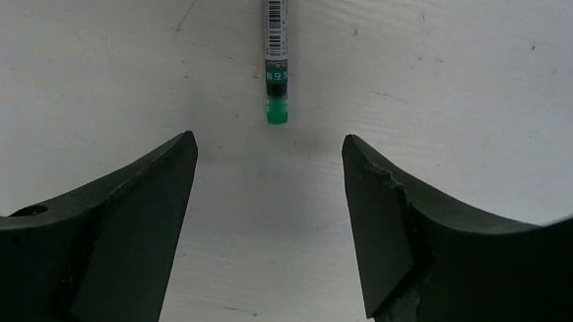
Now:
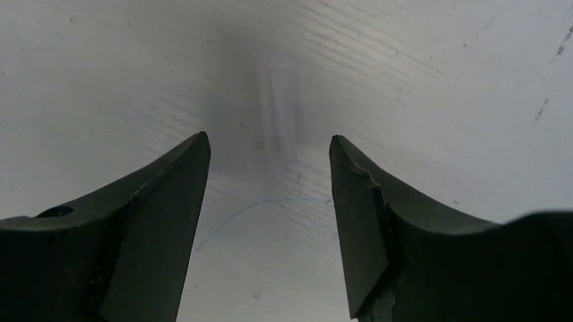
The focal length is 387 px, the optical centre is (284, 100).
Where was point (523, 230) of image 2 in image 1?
on the gripper
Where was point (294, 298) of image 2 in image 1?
[302, 70]
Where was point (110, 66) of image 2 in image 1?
out of view
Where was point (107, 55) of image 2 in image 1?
out of view
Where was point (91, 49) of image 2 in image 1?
out of view
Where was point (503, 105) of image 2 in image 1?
out of view
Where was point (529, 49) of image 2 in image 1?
out of view
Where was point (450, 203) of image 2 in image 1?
out of view
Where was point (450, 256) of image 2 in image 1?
on the gripper
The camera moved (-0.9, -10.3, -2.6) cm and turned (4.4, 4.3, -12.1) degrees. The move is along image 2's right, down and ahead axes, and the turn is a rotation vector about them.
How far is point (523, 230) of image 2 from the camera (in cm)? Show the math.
Match in image 1: it moves with the camera, so can't triangulate
Depth ≈ 3.5 cm
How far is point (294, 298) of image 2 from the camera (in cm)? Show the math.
Match in image 1: (302, 70)
Lens distortion: small
With the camera's turn undone = (302, 70) rotated by (-4.4, -4.3, 12.1) degrees = (276, 101)
Parallax in y = 101 - 298 = -197 px
Pixels from centre = 101 - 100 = 1 px
Depth = (focal length * move down - pixels from centre * move ahead) / parallax = (387 * (-10.3) - 1 * (-2.6)) / (-197) = (-3986.1 - (-2.6)) / (-197) = -3983.5 / (-197) = 20.2 cm
